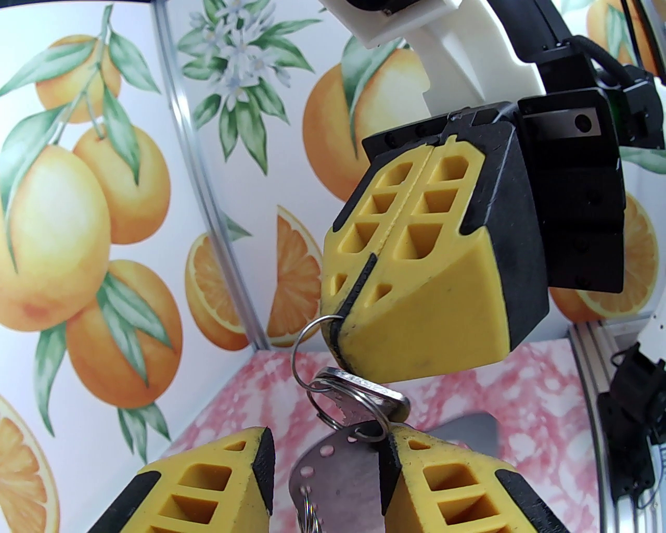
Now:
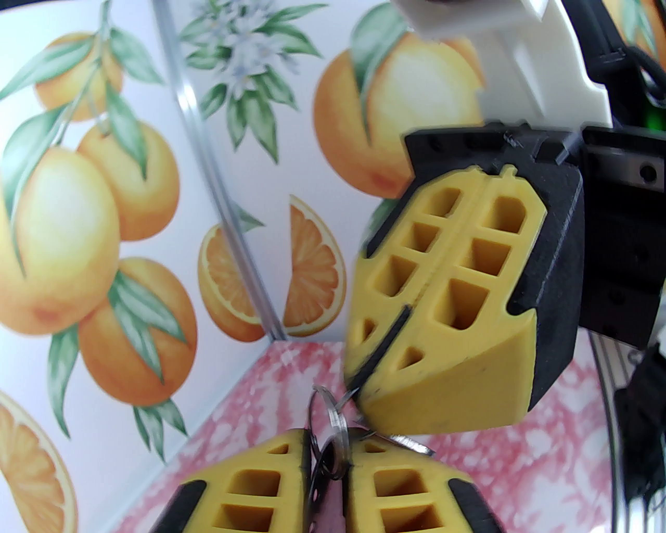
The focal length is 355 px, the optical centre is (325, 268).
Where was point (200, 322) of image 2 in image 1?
[186, 329]
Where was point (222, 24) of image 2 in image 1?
[219, 35]
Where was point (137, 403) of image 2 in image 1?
[121, 405]
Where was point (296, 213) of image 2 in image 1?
[283, 223]
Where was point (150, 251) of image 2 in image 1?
[139, 255]
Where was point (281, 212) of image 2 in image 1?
[268, 222]
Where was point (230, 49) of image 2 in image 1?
[225, 60]
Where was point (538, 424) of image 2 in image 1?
[521, 429]
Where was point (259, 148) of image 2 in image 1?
[249, 159]
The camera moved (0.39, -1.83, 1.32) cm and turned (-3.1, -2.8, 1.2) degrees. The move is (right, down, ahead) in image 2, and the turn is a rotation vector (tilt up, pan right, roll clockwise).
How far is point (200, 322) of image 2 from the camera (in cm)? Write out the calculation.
In image 1: (186, 329)
Lens distortion: too large to triangulate
Depth: about 68.7 cm
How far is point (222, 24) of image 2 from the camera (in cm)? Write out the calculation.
In image 1: (219, 35)
Lens distortion: too large to triangulate
Depth: about 56.3 cm
